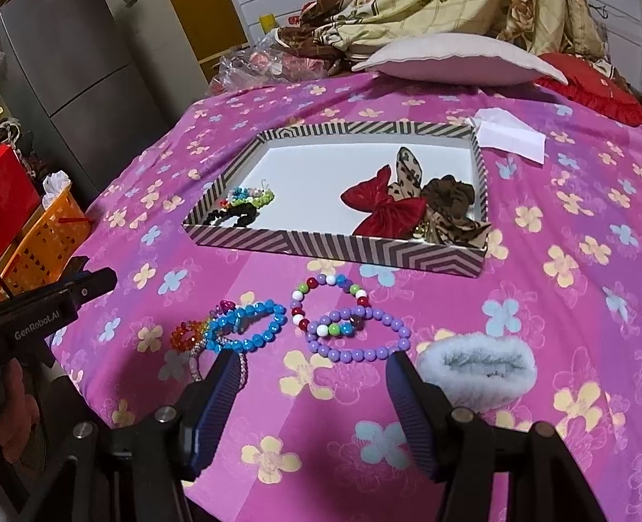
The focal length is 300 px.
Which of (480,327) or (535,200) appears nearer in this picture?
(480,327)

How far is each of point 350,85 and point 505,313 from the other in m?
0.639

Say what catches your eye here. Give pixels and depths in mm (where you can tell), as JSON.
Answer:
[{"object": "purple bracelet", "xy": [358, 335]}, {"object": "red bow", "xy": [385, 206], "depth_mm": 288}, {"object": "multicolour bracelet", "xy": [329, 301]}, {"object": "pillow", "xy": [460, 60], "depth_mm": 419}, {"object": "striped tray", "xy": [339, 245], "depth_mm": 264}, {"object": "blue bead bracelet", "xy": [251, 328]}]

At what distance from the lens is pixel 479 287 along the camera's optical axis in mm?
230

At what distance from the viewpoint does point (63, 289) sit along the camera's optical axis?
12.7 cm

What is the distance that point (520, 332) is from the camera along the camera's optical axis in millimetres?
194

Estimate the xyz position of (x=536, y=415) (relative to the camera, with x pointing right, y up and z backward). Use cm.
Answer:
(15.6, -10.6, -14.9)

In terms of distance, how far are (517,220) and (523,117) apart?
0.288 m

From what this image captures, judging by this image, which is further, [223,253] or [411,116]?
[411,116]

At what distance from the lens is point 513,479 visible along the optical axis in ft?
0.176

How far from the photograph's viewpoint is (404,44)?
0.468 meters

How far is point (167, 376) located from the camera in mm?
245

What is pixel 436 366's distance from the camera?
15.5cm

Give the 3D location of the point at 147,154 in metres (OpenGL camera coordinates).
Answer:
(-0.486, 0.310, -0.700)

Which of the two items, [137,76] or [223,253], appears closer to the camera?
[223,253]

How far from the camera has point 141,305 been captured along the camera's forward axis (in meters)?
0.317

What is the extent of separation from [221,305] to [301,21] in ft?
3.774

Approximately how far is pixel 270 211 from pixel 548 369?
33.9 cm
